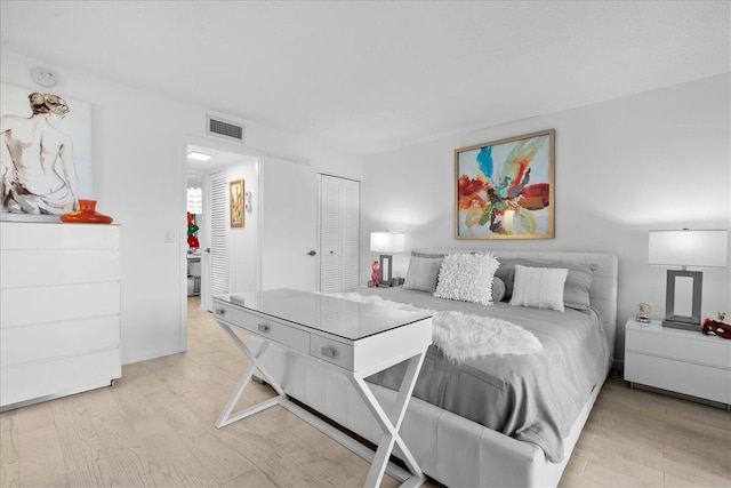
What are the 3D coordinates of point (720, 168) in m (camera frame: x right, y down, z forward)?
(2.68, -0.57, 2.59)

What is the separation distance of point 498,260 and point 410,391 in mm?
2256

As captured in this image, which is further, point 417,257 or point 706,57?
point 417,257

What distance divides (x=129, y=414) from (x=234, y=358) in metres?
1.05

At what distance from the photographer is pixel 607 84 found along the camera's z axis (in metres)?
2.78

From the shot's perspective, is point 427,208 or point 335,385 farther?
point 427,208

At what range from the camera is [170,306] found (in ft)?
10.7

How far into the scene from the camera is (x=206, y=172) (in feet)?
17.3

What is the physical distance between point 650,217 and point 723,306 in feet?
2.68

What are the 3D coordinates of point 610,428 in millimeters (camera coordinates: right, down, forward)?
(1486, 1115, 2072)

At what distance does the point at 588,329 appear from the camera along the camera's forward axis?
2.36m

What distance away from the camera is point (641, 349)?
253 cm

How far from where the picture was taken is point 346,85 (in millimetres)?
2916

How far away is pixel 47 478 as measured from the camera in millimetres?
1605

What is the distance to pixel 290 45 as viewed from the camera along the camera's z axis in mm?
2322

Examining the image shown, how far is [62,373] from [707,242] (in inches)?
177

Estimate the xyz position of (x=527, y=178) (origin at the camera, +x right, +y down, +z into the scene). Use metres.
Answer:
(1.66, -0.67, 3.50)

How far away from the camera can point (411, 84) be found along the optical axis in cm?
287

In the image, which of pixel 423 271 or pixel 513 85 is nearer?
pixel 513 85

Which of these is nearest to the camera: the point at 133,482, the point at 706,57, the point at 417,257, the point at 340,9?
the point at 133,482

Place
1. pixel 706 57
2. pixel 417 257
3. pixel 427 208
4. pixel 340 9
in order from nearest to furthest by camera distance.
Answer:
pixel 340 9 → pixel 706 57 → pixel 417 257 → pixel 427 208

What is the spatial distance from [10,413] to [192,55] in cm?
266

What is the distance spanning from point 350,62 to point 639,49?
1962mm
